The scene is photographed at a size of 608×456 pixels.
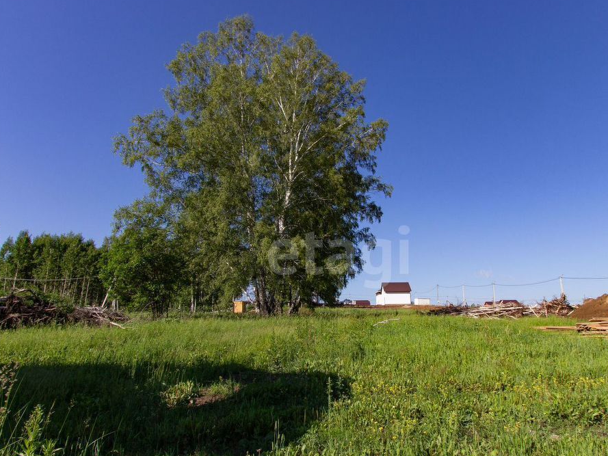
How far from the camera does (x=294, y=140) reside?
19093mm

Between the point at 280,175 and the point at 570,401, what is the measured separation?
16.8 metres

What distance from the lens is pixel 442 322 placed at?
48.9 ft

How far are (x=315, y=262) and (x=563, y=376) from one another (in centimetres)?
1410

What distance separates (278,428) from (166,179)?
57.1 ft

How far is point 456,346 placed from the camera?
8.28m

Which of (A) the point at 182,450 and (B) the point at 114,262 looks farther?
(B) the point at 114,262

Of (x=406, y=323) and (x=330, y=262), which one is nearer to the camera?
(x=406, y=323)

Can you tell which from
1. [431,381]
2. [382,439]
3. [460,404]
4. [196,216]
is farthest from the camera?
[196,216]

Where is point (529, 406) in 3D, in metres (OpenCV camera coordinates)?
(3.20, 2.52, 4.30)

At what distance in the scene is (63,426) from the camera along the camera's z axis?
4.26 metres

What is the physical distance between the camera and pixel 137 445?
3.96 metres

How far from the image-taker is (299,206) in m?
19.8

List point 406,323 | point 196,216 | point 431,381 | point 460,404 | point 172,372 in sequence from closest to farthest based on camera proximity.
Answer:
point 460,404 → point 431,381 → point 172,372 → point 406,323 → point 196,216

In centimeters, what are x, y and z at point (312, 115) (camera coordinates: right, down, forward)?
(61, -654, 1916)

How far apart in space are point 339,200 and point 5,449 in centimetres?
1714

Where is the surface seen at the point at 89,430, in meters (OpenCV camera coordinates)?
(-2.56, 2.46, 4.33)

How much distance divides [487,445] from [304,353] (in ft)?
16.5

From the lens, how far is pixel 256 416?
14.6 ft

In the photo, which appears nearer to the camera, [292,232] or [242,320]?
[242,320]

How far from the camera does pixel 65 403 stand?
5.08 m

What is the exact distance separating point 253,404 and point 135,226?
53.6ft

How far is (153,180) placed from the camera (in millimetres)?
19323
